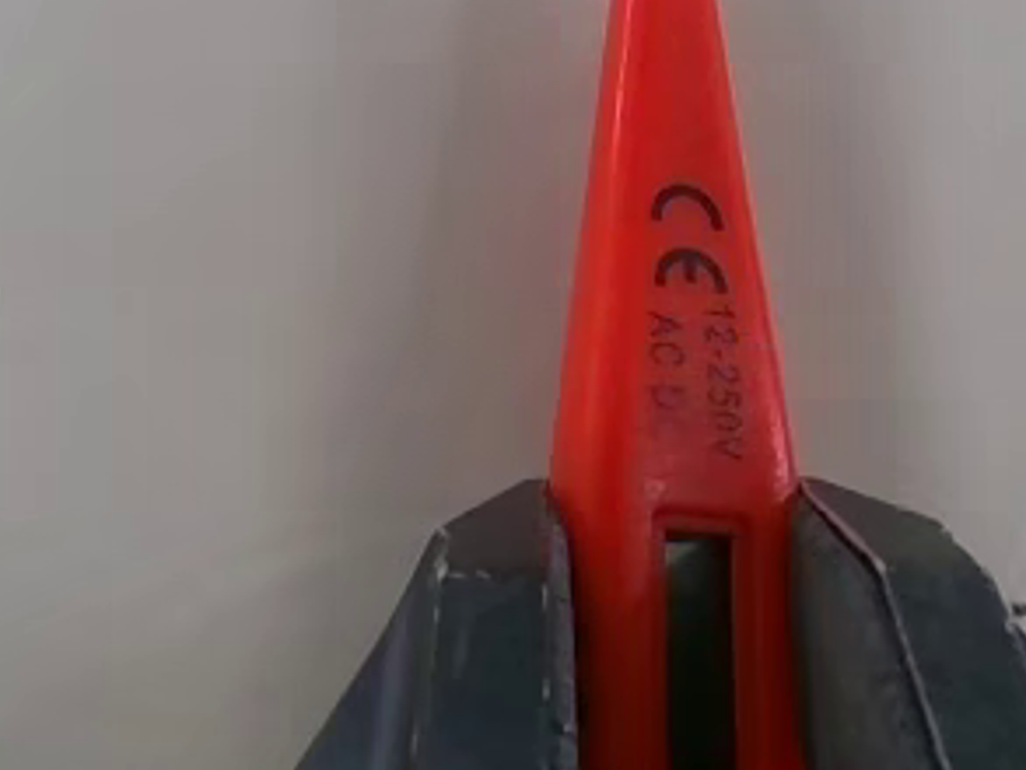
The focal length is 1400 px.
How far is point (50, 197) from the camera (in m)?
0.10
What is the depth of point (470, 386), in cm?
10.5
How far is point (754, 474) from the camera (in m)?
0.09
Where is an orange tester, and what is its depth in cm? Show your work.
Location: (674, 495)
Endpoints: (555, 506), (789, 498)
Apparent size = √((789 - 555)² + (506 - 498)²) = 234 px
Actual size ≈ 1.5 cm
Depth = focal length · actual size / apparent size = 1400 · 1.5 / 234 = 9.0 cm
